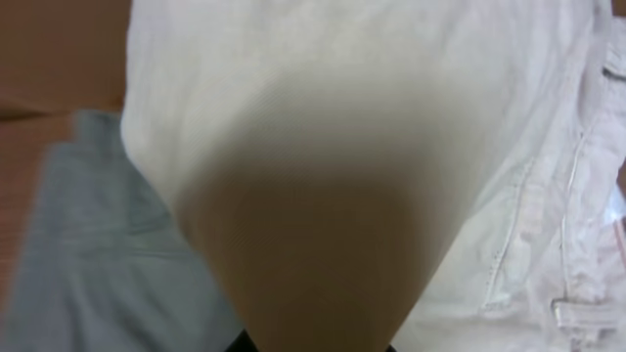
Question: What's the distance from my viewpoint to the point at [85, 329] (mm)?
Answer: 234 mm.

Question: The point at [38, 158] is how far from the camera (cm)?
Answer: 34.9 cm.

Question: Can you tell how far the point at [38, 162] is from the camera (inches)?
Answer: 13.7 in.

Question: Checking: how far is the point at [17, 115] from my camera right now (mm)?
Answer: 370 mm.

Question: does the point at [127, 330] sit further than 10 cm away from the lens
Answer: Yes.

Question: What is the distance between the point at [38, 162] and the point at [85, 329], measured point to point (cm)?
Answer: 21.8 cm.

